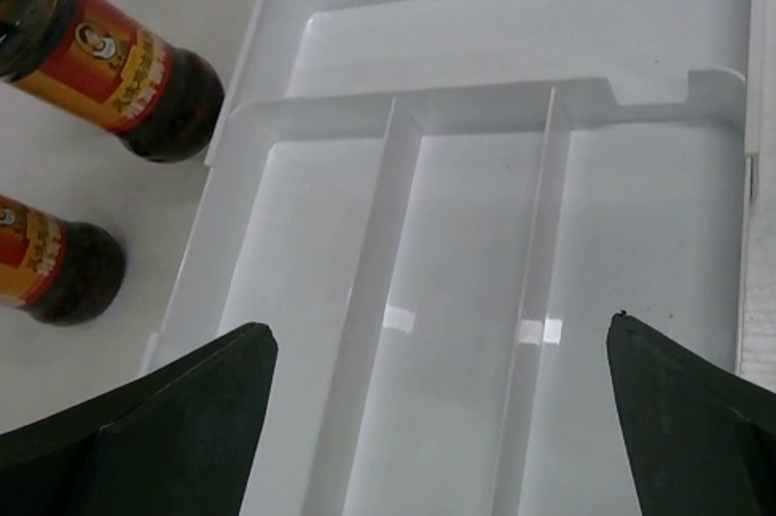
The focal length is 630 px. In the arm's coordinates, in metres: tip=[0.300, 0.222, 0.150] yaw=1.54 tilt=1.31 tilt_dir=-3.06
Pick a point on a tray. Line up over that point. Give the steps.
Tray: at (483, 147)
Spot straight below the gripper: (574, 414)
Gap right in the picture ≈ -0.033 m
Gap up in the picture ≈ 0.134 m
Picture right, in the arm's axes = (cos(yaw), sin(yaw)) = (cos(1.54), sin(1.54)) = (0.031, 1.000)
Picture up, in the arm's axes = (-sin(yaw), cos(yaw)) = (-1.000, 0.031)
Move = gap right · picture right + gap up · picture up = -0.033 · (0.031, 1.000) + 0.134 · (-1.000, 0.031) = (-0.135, -0.029) m
Target = tip + move = (0.300, 0.222) + (-0.135, -0.029) = (0.165, 0.193) m
Distance to move = √((-0.135)² + (-0.029)²) = 0.138 m
Lined up before moving (within 0.02 m)? 0.138 ≥ 0.02, so no
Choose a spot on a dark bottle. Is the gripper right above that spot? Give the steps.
Dark bottle: at (16, 255)
Spot straight below the gripper: (574, 414)
Gap right in the picture ≈ -0.277 m
Gap up in the picture ≈ 0.093 m
Picture right, in the arm's axes = (cos(yaw), sin(yaw)) = (cos(1.54), sin(1.54)) = (0.031, 1.000)
Picture up, in the arm's axes = (-sin(yaw), cos(yaw)) = (-1.000, 0.031)
Move = gap right · picture right + gap up · picture up = -0.277 · (0.031, 1.000) + 0.093 · (-1.000, 0.031) = (-0.102, -0.274) m
Target = tip + move = (0.300, 0.222) + (-0.102, -0.274) = (0.198, -0.052) m
Distance to move = √((-0.102)² + (-0.274)²) = 0.292 m
Lined up (within 0.02 m)? 0.292 ≥ 0.02, so no
